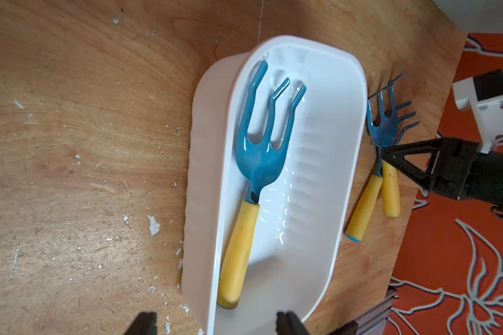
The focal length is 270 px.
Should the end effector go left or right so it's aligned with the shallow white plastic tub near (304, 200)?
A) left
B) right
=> B
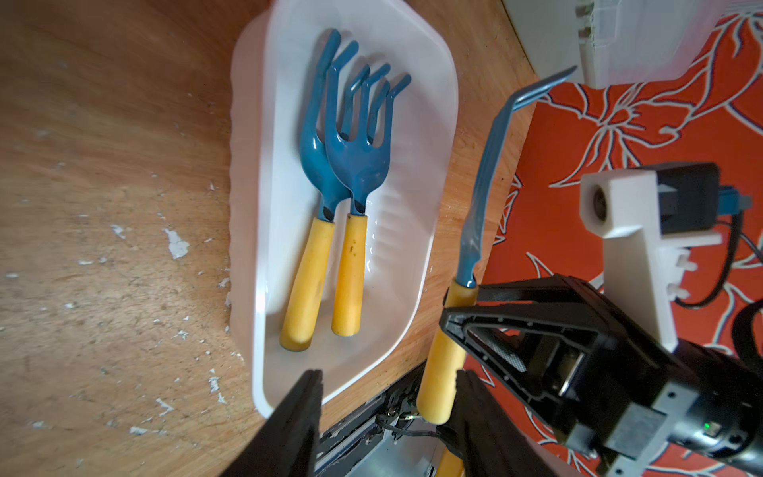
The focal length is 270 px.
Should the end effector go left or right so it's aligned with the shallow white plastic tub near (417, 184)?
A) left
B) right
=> B
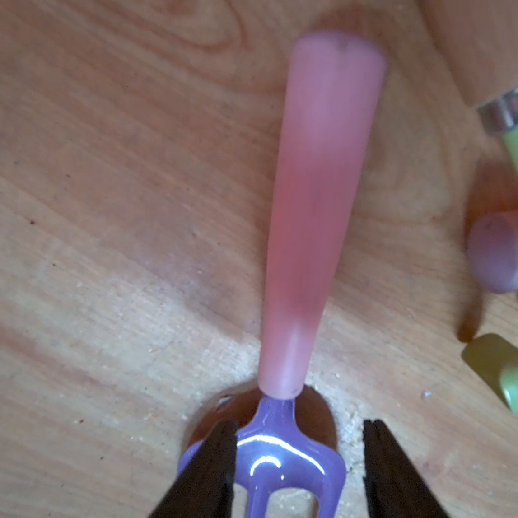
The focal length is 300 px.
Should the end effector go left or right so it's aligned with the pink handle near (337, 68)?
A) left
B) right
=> B
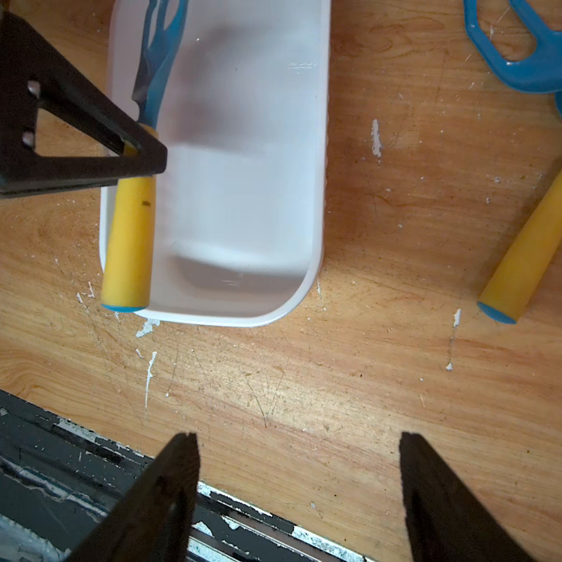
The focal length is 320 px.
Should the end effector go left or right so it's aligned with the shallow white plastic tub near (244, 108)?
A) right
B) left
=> B
